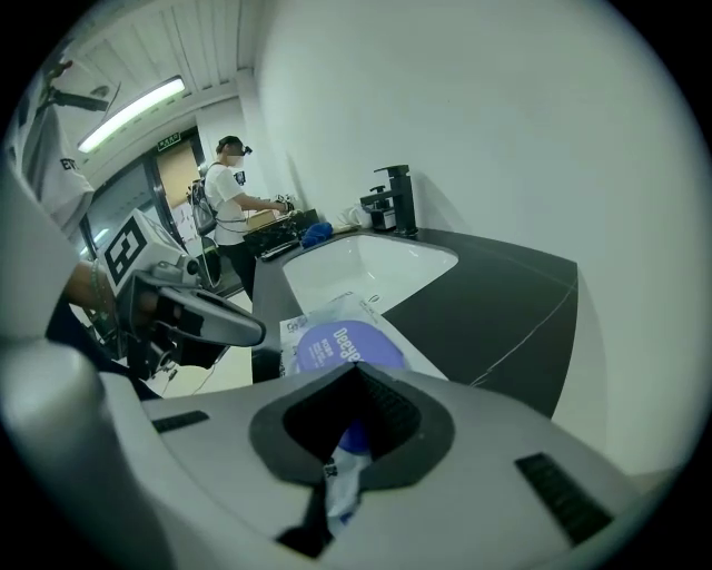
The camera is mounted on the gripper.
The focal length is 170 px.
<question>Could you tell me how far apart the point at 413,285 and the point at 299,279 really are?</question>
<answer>12.1 in</answer>
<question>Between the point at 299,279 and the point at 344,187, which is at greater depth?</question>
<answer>the point at 344,187</answer>
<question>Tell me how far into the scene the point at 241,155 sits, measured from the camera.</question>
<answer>42.3 in</answer>
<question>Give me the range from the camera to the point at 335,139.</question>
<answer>23.5 in</answer>
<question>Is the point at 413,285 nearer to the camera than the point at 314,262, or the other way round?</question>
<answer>the point at 413,285</answer>
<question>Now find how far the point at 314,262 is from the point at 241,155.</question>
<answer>56.8 in</answer>
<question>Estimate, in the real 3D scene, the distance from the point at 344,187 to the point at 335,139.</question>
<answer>8.6 in</answer>
